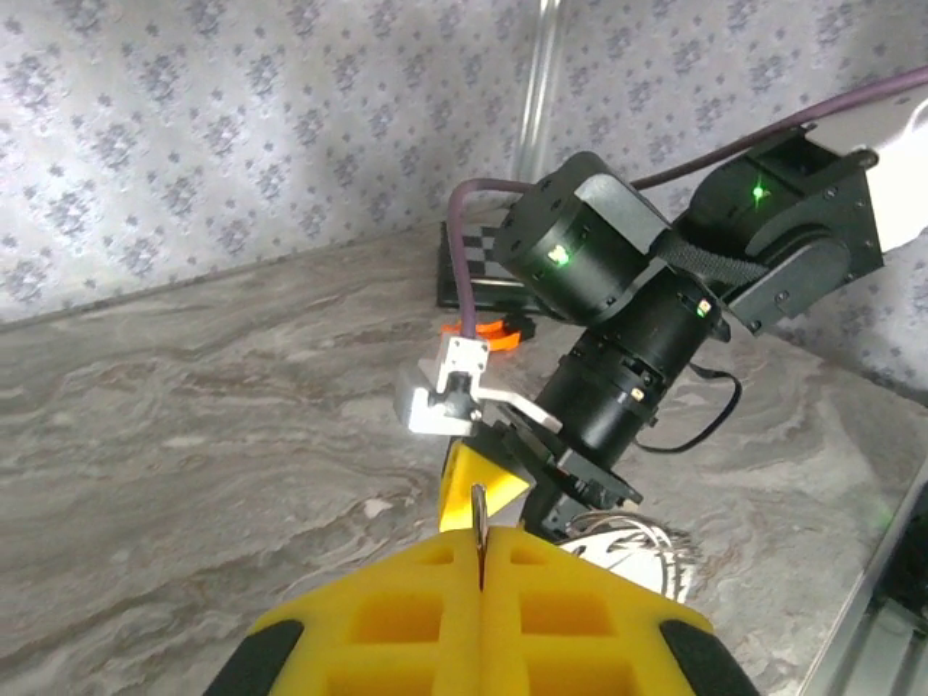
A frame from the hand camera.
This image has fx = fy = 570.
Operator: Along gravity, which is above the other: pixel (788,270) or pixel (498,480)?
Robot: pixel (788,270)
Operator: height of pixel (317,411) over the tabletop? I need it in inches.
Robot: 0.0 inches
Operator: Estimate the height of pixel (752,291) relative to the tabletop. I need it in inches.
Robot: 10.0 inches
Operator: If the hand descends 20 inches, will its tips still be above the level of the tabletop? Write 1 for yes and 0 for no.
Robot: 0
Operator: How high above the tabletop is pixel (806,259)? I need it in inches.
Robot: 10.7 inches
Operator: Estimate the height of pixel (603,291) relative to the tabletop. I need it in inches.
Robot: 9.4 inches
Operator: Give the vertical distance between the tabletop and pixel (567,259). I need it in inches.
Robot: 10.0 inches
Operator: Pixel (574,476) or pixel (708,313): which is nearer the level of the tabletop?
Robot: pixel (574,476)
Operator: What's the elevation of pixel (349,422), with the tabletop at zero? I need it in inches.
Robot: 0.0 inches
